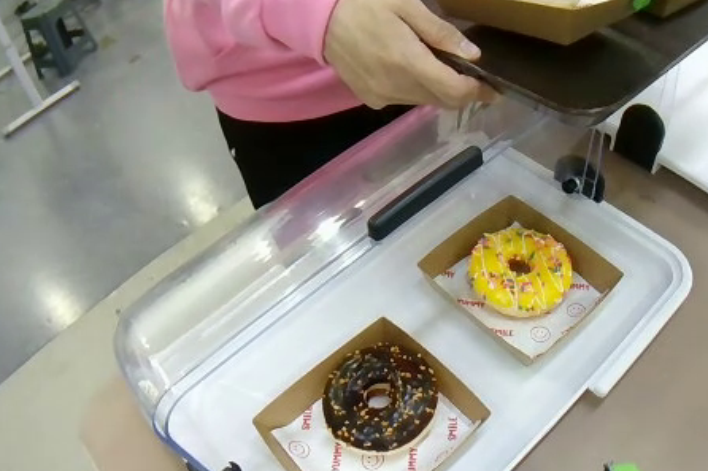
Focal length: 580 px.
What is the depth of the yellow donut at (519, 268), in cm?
52.9
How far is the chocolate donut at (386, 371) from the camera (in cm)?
48.4
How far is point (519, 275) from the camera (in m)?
0.506
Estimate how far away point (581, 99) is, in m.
0.336
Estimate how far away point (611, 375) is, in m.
0.459
